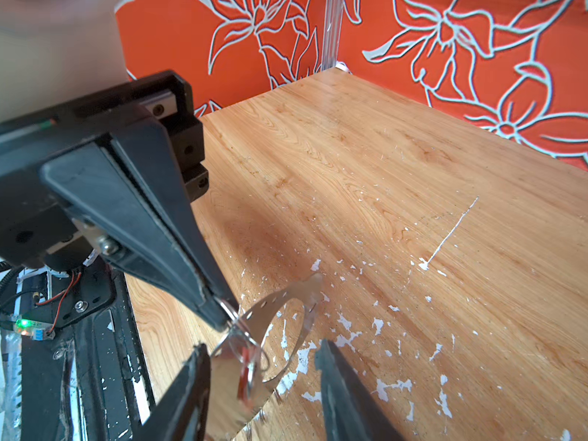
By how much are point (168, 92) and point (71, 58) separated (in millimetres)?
39

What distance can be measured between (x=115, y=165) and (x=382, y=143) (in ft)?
1.719

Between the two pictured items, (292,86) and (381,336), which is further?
(292,86)

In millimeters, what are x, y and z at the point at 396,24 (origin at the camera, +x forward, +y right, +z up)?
(627, 247, 449)

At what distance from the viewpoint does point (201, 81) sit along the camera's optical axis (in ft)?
1.998

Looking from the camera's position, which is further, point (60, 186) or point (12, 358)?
point (12, 358)

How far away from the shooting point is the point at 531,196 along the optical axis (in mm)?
434

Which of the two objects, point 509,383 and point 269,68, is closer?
point 509,383

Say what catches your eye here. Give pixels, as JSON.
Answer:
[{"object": "orange-red tagged key", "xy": [247, 375]}, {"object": "hoop", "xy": [283, 301]}]

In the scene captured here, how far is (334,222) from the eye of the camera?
39.3cm

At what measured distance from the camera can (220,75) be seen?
63.1cm

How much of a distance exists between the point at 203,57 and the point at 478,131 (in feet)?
2.090

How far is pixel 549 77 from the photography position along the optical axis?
1.580 feet

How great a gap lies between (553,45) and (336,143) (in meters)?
0.373

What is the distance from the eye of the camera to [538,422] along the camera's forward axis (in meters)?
0.251

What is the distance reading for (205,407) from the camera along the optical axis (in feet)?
0.278

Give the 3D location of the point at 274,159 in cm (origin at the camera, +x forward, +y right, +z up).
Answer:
(49.4, -4.3, 11.5)

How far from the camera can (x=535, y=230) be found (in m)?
0.390
